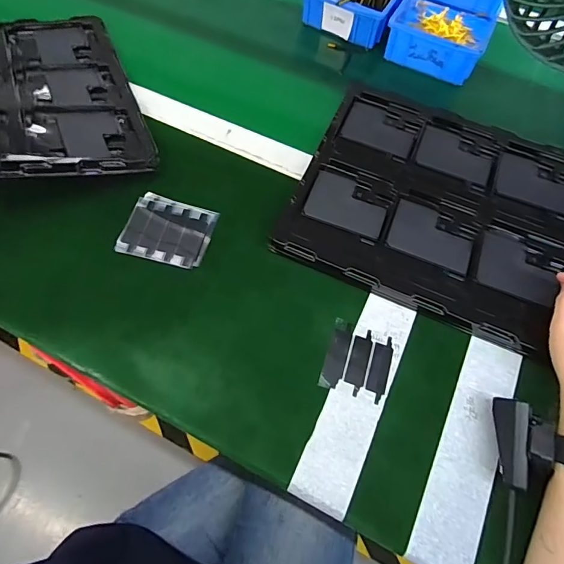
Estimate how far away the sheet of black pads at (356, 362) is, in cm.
42.1
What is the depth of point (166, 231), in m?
0.47
